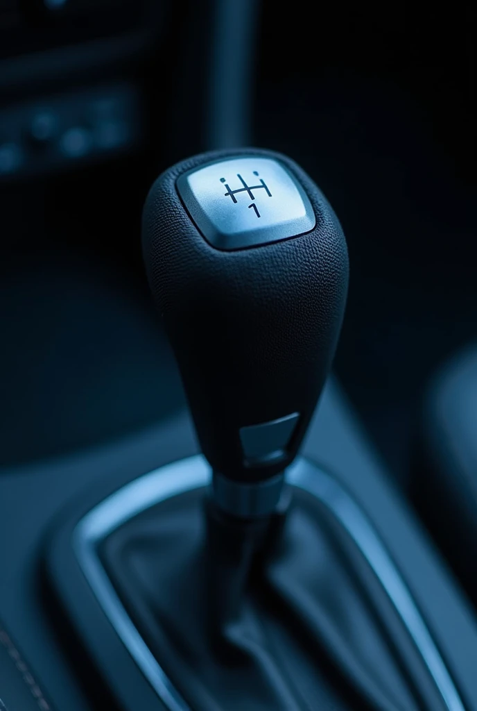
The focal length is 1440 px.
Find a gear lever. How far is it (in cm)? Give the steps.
Location: (247, 308)
Edges: (236, 152), (262, 513)
Span in pixels = sqrt((262 - 236)^2 + (513 - 152)^2) = 362 px
Physical span ≈ 10.0 cm
Depth = focal length * physical span / span in pixels = 1440 * 10.0 / 362 = 39.8 cm
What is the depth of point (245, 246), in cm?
38.4
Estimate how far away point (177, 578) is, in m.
0.51
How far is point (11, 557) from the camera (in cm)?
52.4
